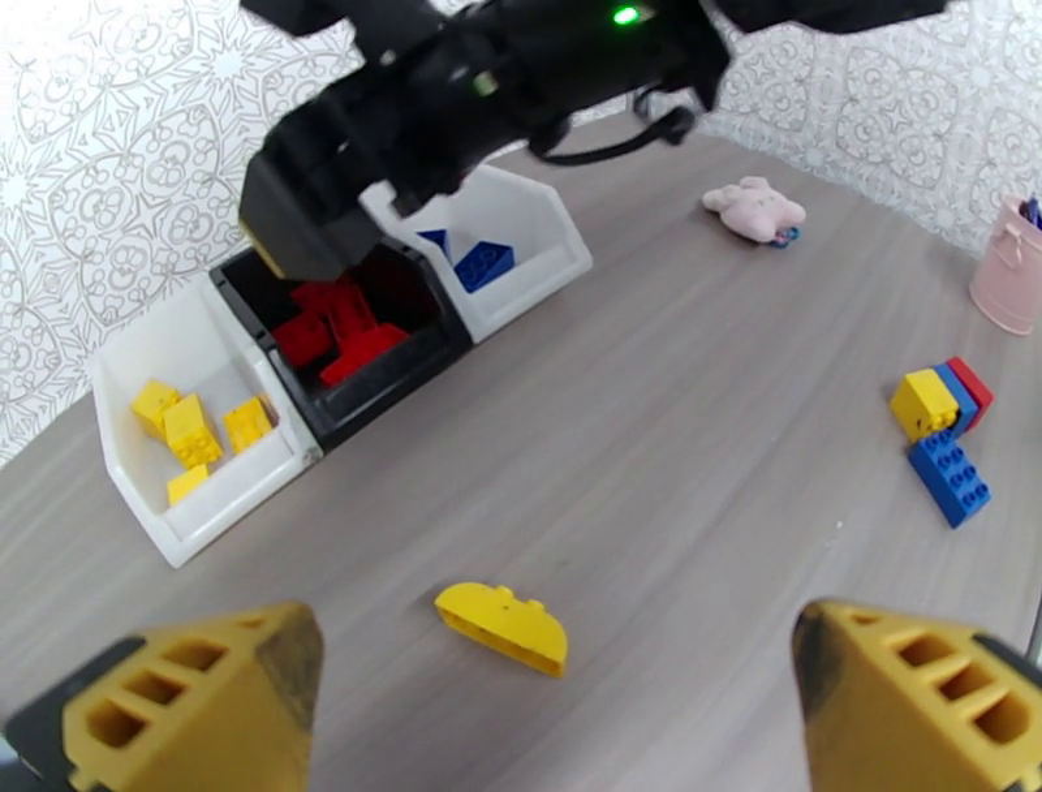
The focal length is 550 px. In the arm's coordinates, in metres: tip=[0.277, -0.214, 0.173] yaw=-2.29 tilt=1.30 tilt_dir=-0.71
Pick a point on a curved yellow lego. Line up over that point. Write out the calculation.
Curved yellow lego: at (503, 628)
Spot straight below the gripper: (563, 750)
Error right in the picture ≈ -0.025 m
Error up in the picture ≈ 0.053 m
Picture right, in the arm's axes = (cos(yaw), sin(yaw)) = (cos(-2.29), sin(-2.29)) = (-0.659, -0.752)
Picture up, in the arm's axes = (-sin(yaw), cos(yaw)) = (0.752, -0.659)
Move = error right · picture right + error up · picture up = -0.025 · (-0.659, -0.752) + 0.053 · (0.752, -0.659) = (0.056, -0.016) m
Target = tip + move = (0.277, -0.214) + (0.056, -0.016) = (0.333, -0.230) m
Length of the move = √(0.056² + (-0.016)²) = 0.058 m
Already lined up (within 0.02 m)? 0.058 ≥ 0.02, so no
